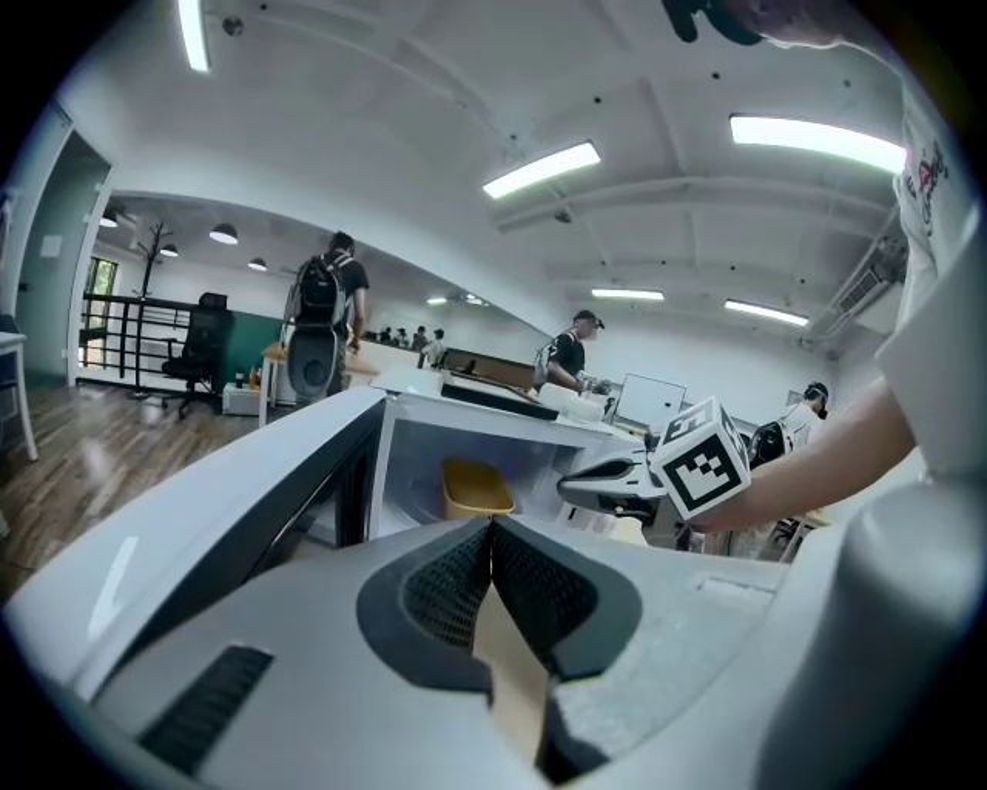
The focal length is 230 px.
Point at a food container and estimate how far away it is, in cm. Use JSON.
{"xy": [475, 488], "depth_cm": 45.8}
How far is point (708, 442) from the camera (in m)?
0.141
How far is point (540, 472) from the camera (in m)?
0.441
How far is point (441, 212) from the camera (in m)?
2.742
